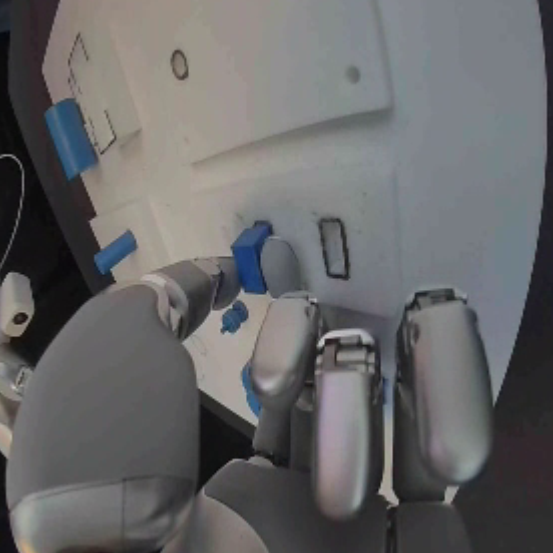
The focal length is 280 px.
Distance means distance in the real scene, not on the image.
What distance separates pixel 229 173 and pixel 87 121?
0.149 metres

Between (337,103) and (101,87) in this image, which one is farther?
(101,87)

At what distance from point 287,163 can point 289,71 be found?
33 millimetres

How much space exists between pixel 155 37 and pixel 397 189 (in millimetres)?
129

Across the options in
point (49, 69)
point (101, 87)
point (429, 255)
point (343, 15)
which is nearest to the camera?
point (343, 15)

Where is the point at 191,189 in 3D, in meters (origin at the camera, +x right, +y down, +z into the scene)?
(-0.052, -0.044, 0.162)

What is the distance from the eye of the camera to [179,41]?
0.349ft

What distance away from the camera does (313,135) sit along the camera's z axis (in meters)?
0.103

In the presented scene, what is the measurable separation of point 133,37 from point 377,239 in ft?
0.513

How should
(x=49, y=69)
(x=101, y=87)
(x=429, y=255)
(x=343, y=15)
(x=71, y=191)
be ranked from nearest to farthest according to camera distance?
(x=343, y=15)
(x=429, y=255)
(x=101, y=87)
(x=49, y=69)
(x=71, y=191)

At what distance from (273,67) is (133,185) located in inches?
6.42

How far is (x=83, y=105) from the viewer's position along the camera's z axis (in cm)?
17.2

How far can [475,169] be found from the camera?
7.4 centimetres

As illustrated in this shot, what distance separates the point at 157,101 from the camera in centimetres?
14.1

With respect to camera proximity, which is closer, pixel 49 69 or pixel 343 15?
pixel 343 15

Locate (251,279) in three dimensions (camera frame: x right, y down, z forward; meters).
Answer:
(-0.012, 0.001, 0.129)

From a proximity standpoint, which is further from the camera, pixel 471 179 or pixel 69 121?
pixel 69 121

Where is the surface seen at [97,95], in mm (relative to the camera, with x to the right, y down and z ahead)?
(-116, -102, 145)

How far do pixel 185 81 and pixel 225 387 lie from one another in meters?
0.257

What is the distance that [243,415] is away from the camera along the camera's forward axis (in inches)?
12.40

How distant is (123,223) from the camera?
22.3 centimetres

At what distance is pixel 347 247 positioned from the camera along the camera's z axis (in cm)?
11.1

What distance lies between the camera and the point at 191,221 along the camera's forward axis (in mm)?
176
